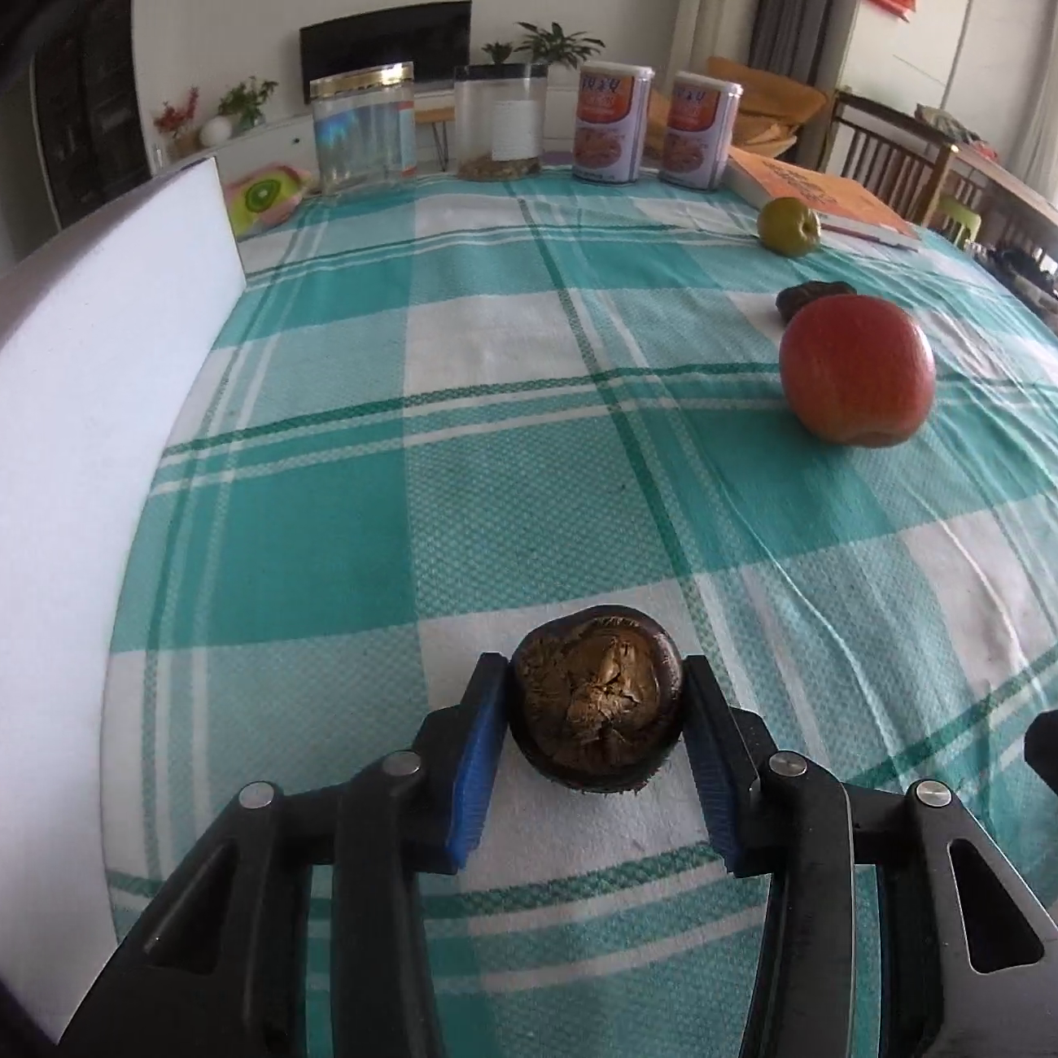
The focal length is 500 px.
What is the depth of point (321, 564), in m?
0.143
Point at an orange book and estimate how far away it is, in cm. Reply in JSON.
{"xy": [842, 203], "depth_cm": 37.8}
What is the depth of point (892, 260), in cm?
36.3
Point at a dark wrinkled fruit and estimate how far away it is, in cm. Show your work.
Position in the image: (598, 677)
Endpoints: (511, 696), (680, 700)
Size in pixels = √((680 - 511)² + (700 - 696)²) = 169 px
True size ≈ 3.6 cm
Depth = focal length · true size / size in pixels = 500 · 3.6 / 169 = 10.7 cm
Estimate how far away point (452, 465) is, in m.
0.168
